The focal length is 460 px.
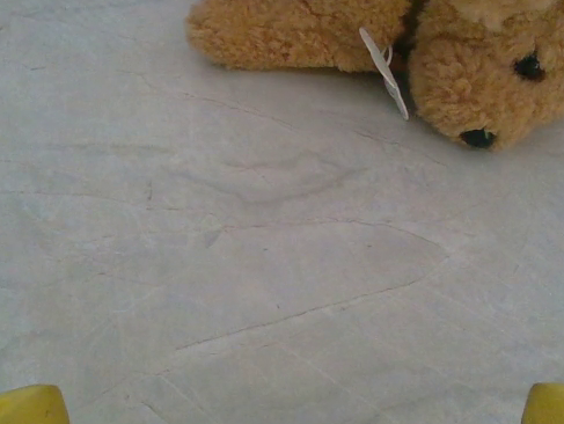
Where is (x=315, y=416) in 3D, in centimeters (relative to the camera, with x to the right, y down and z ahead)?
(1.1, 6.8, 14.7)

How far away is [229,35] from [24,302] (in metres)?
0.174

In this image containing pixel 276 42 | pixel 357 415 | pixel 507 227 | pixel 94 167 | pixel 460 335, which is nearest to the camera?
pixel 357 415

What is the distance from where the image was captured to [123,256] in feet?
0.623

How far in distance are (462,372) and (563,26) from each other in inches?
5.79

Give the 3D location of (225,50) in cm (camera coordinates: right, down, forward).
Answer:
(-3.3, -9.3, 26.8)

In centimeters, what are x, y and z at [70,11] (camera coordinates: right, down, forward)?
(-15.3, -14.5, 33.7)

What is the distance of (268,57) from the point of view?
0.268 m

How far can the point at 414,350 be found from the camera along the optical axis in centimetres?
16.4

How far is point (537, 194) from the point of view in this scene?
0.221m

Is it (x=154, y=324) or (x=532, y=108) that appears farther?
(x=532, y=108)

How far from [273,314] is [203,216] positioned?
5.9cm

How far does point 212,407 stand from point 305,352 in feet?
0.122

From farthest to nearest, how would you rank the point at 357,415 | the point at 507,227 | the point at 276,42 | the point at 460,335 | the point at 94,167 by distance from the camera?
the point at 276,42
the point at 94,167
the point at 507,227
the point at 460,335
the point at 357,415

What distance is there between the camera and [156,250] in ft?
0.631

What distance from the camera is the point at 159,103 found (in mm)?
263

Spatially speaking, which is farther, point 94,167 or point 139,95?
point 139,95

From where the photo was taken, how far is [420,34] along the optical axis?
224 millimetres

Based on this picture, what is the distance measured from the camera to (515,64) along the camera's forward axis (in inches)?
7.98

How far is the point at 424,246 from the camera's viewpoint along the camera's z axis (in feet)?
0.645

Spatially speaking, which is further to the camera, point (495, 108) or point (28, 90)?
point (28, 90)

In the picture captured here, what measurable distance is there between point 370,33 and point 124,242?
0.510 ft

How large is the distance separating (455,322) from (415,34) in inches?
5.61
